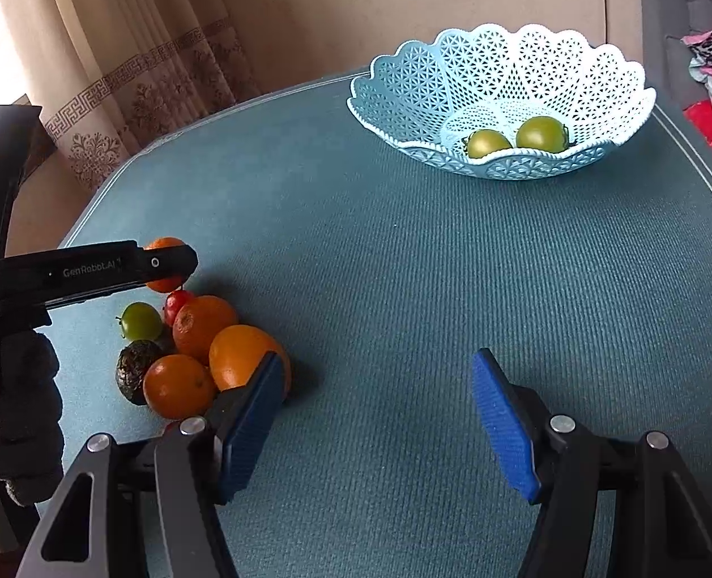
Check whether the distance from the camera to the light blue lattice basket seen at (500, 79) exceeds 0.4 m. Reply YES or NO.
NO.
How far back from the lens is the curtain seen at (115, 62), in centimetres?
52.3 cm.
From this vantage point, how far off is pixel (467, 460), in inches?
4.7 in.
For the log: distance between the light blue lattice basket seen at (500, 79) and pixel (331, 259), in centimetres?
22.8 cm.
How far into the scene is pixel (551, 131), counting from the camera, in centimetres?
16.8 cm.
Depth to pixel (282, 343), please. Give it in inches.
7.2 in.
